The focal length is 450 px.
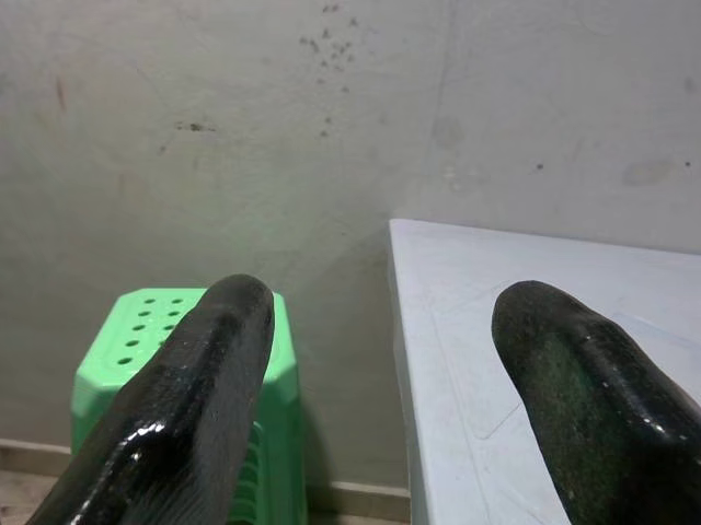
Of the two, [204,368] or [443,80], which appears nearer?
[204,368]

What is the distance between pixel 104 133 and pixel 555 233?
2.769 feet

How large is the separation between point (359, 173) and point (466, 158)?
18.8 cm

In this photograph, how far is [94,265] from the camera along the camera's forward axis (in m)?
0.849

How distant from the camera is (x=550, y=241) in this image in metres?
0.811

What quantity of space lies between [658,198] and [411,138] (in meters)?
0.485

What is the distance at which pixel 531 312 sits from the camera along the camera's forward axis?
88mm

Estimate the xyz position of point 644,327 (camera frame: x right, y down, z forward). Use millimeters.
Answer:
(297, 68, 456)

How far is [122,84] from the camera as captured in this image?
76.2 centimetres

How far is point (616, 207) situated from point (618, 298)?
1.233 feet

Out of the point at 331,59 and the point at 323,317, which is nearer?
the point at 331,59

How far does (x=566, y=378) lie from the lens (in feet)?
0.242

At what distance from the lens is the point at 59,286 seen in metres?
0.862

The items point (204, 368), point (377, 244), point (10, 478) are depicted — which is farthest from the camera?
point (10, 478)

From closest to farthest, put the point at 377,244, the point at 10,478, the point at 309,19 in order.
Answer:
the point at 309,19 < the point at 377,244 < the point at 10,478

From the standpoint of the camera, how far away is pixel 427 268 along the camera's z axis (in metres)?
0.544

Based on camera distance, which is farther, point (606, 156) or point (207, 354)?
point (606, 156)

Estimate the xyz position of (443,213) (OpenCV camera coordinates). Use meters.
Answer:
(0.158, -0.087, 0.812)

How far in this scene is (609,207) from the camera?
0.831m

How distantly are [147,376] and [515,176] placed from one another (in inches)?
32.29

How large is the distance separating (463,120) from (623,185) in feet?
1.102

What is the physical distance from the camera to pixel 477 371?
333 millimetres

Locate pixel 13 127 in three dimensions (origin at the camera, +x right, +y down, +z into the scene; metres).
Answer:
(-0.611, -0.239, 0.785)
